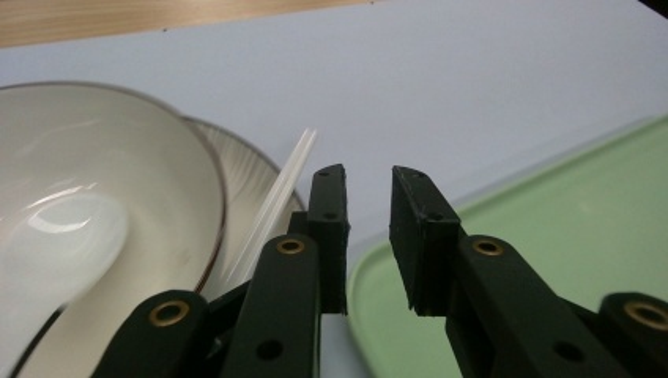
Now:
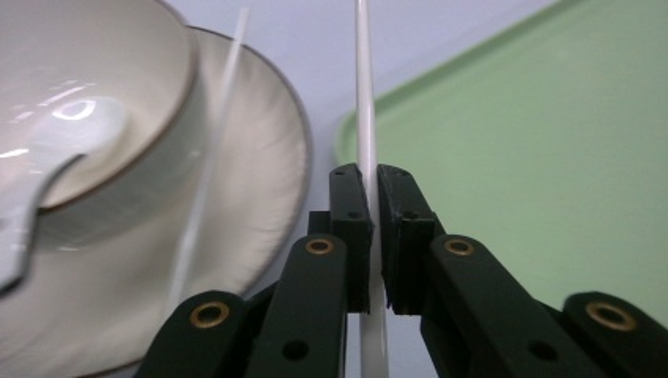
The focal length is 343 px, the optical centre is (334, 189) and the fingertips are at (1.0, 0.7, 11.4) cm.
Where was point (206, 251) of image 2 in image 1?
out of view
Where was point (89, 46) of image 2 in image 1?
[89, 148]
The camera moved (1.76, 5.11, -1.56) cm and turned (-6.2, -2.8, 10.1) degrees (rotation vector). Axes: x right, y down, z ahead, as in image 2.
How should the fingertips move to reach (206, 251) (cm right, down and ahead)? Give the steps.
In image 1: out of view, so can't triangulate
Estimated depth ≈ 16.3 cm
Right of the camera = (x - centre x) * depth / focal length = (206 - 334) * 16.3 / 343 = -6.1 cm
Down from the camera = (y - centre y) * depth / focal length = (251 - 189) * 16.3 / 343 = 2.9 cm
From the fingertips = (right, down, depth) - fingertips = (-6.1, 2.9, 16.3) - (1.0, 0.7, 11.4) = (-7.1, 2.2, 4.9) cm
Would the fingertips close on that exact spot? no
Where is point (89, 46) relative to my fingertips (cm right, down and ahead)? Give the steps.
In image 1: (89, 148)
Lens distortion: small
With the camera's turn undone = (89, 148) rotated by (6.2, 2.8, -10.1) degrees = (104, 154)
Shift in y = 154 - 46 = 108 px
Pixels from centre = 154 - 189 = -35 px
Depth = (focal length * move down - pixels from centre * move ahead) / shift = (343 * 5.11 - (-35) * (-1.56)) / 108 = (1752.73 - 54.6) / 108 = 1698.13 / 108 = 15.7 cm
Right of the camera ≈ -11.4 cm
Down from the camera ≈ -6.6 cm
From the fingertips = (right, down, depth) - fingertips = (-11.4, -6.6, 15.7) - (1.0, 0.7, 11.4) = (-12.4, -7.3, 4.3) cm
Would the fingertips close on that exact spot? no
